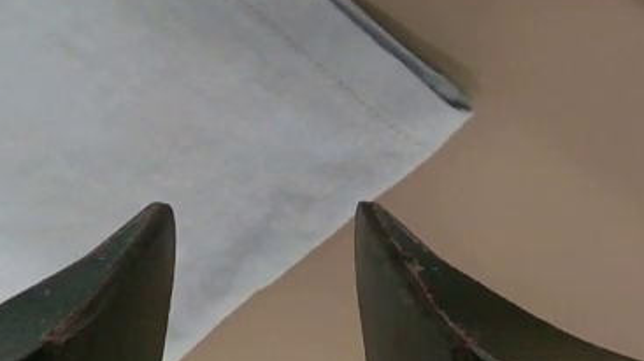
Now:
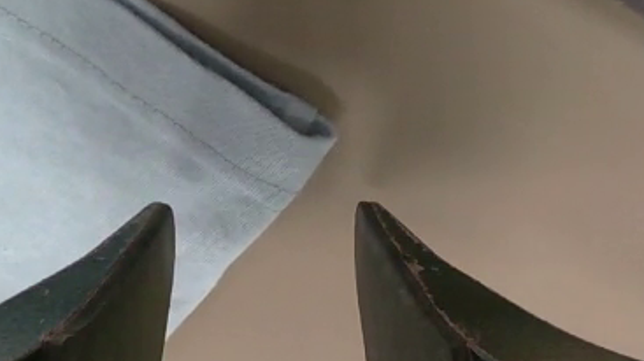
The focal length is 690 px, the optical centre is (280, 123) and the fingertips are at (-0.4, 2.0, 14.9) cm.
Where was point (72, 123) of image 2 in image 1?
[254, 79]
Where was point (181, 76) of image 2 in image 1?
[358, 50]
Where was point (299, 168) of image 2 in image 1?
[440, 133]
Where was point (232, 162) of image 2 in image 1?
[388, 122]
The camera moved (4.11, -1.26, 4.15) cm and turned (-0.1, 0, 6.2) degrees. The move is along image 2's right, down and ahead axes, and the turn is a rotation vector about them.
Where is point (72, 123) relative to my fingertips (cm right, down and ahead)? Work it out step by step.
In image 1: (254, 79)
Lens distortion: small
Without the rotation = (254, 79) rotated by (0.1, 0, -6.2) degrees = (249, 81)
Parallax in x = 249 − 72 = 177 px
Pixels from centre = 249 − 280 = -31 px
Depth = (focal length × move right − pixels from centre × move ahead) ÷ parallax = (690 × 4.11 − (-31) × 4.15) ÷ 177 = (2835.9 − (-128.65)) ÷ 177 = 2964.55 ÷ 177 = 16.7 cm
Right of the camera = (x − centre x) × depth ÷ focal length = (72 − 280) × 16.7 ÷ 690 = -5.0 cm
Down from the camera = (y − centre y) × depth ÷ focal length = (123 − 123) × 16.7 ÷ 690 = 0.0 cm
From the fingertips = (right, down, depth) − fingertips = (-5.0, 0.0, 16.7) − (-0.4, 2.0, 14.9) = (-4.6, -2.0, 1.8) cm
If I closed now, would that point be between the fingertips? no
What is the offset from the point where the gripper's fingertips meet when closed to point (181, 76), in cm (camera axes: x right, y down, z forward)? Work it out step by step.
In image 1: (358, 50)
Lens distortion: small
Without the rotation = (358, 50) rotated by (0.1, 0, -6.2) degrees = (350, 41)
Parallax in x = 350 − 181 = 169 px
Pixels from centre = 350 − 280 = 70 px
Depth = (focal length × move right − pixels from centre × move ahead) ÷ parallax = (690 × 4.11 − 70 × 4.15) ÷ 169 = (2835.9 − 290.5) ÷ 169 = 2545.4 ÷ 169 = 15.1 cm
Right of the camera = (x − centre x) × depth ÷ focal length = (181 − 280) × 15.1 ÷ 690 = -2.2 cm
Down from the camera = (y − centre y) × depth ÷ focal length = (76 − 123) × 15.1 ÷ 690 = -1.0 cm
From the fingertips = (right, down, depth) − fingertips = (-2.2, -1.0, 15.1) − (-0.4, 2.0, 14.9) = (-1.8, -3.0, 0.2) cm
If I closed now, would that point be between the fingertips? no
